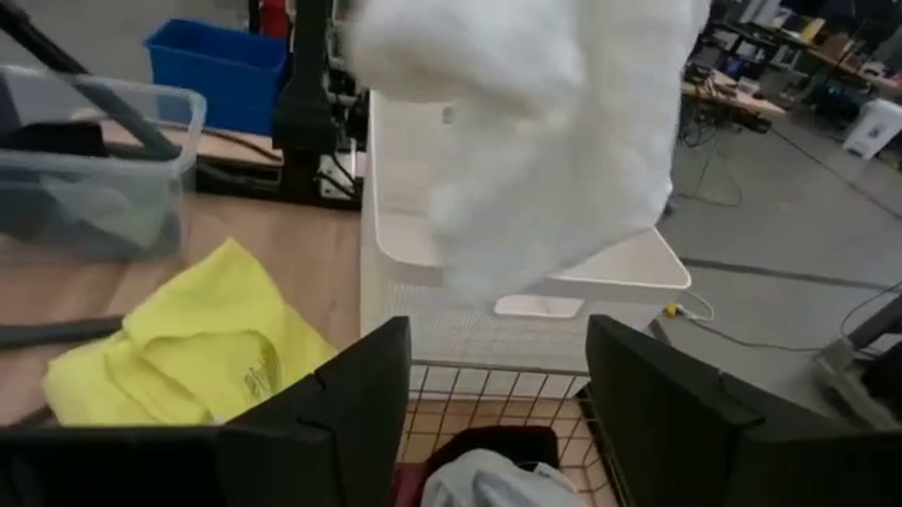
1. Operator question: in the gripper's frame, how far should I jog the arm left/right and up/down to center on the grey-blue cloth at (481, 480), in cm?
right by 1.0, then down by 19.9
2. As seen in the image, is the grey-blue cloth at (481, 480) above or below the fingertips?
below
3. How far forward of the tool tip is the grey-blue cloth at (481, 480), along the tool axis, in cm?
14.2
